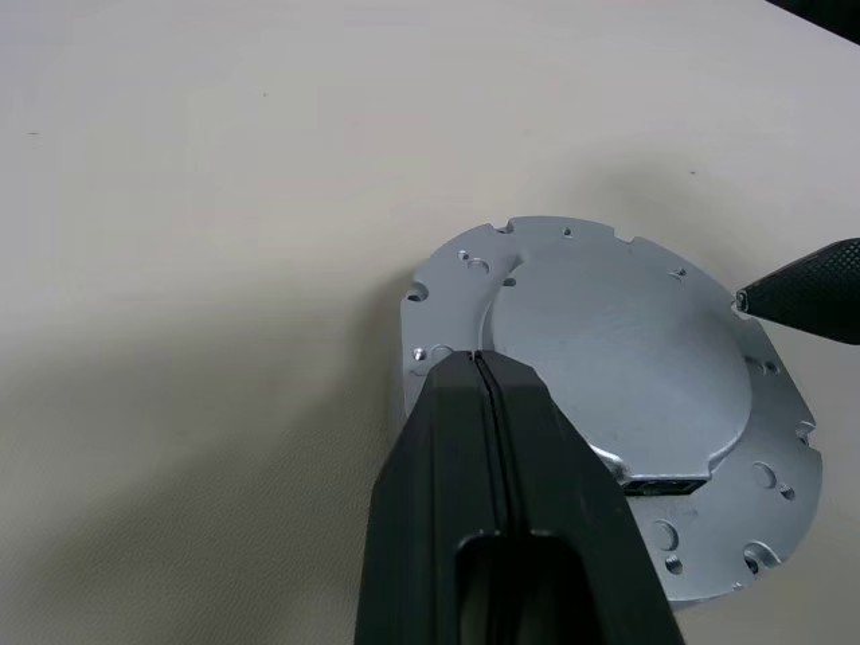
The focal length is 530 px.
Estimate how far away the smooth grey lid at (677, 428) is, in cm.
10.8
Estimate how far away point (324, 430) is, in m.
0.13
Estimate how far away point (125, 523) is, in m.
0.11
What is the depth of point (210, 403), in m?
0.13
